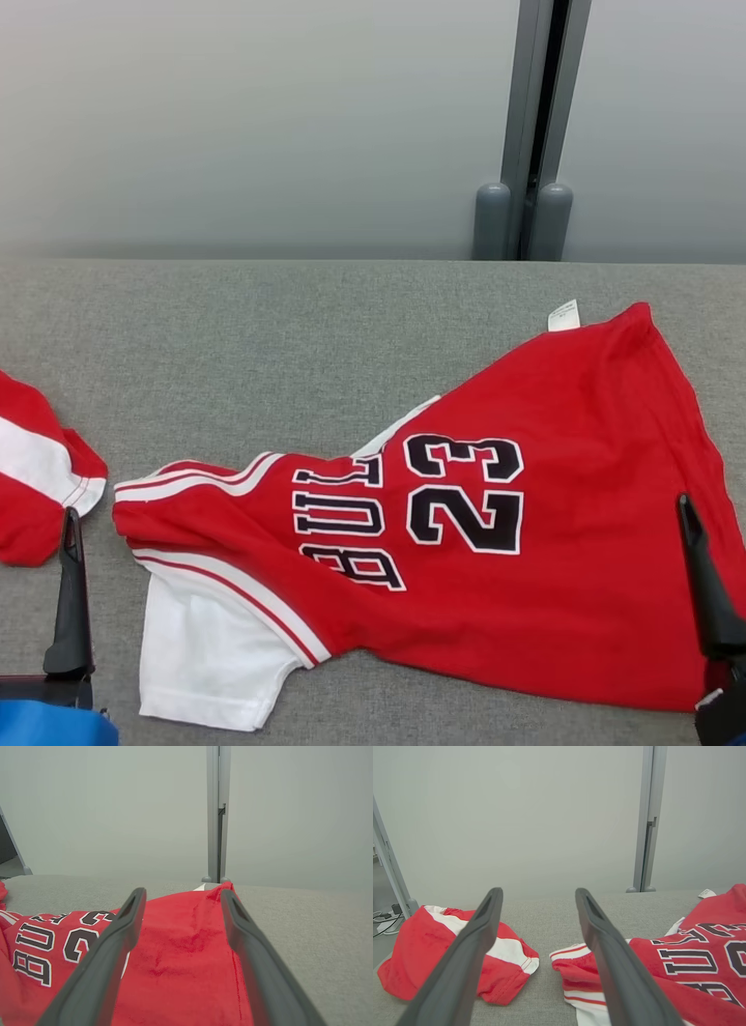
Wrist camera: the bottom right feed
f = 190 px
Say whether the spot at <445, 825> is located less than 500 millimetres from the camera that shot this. nope
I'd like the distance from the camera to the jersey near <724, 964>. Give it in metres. 0.218 metres
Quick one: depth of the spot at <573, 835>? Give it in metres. 0.687 metres
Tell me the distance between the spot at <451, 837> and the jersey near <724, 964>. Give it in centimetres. 80.9 centimetres
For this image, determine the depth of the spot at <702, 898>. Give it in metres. 0.422 metres
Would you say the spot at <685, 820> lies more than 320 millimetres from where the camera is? yep
